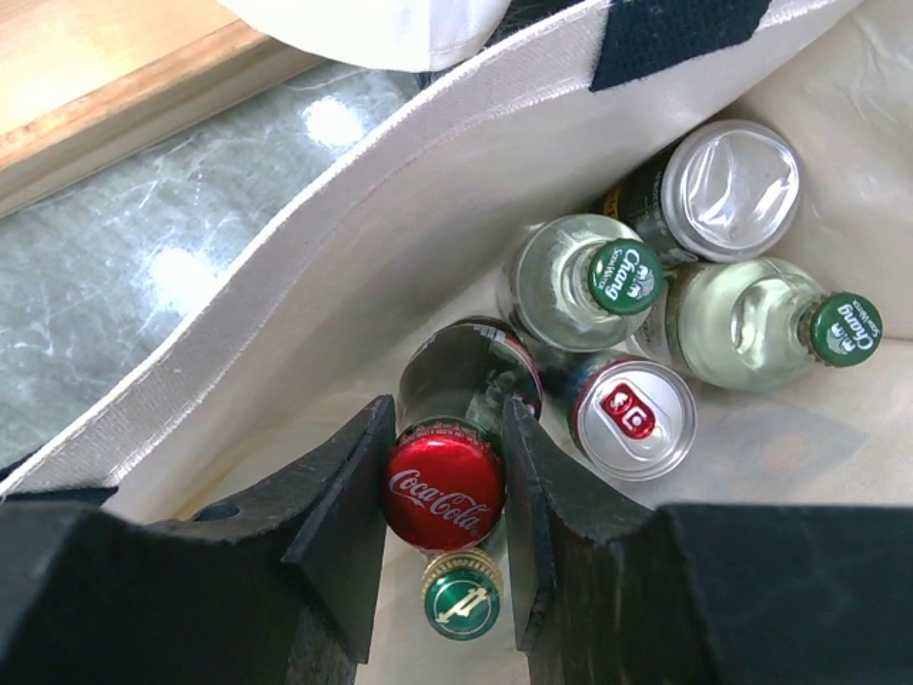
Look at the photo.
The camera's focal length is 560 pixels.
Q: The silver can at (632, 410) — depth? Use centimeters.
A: 23.5 cm
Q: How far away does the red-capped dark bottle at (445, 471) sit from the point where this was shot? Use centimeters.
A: 11.6 cm
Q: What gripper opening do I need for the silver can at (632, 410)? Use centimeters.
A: 5.4 cm
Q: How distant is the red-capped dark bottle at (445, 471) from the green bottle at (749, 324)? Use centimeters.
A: 17.9 cm
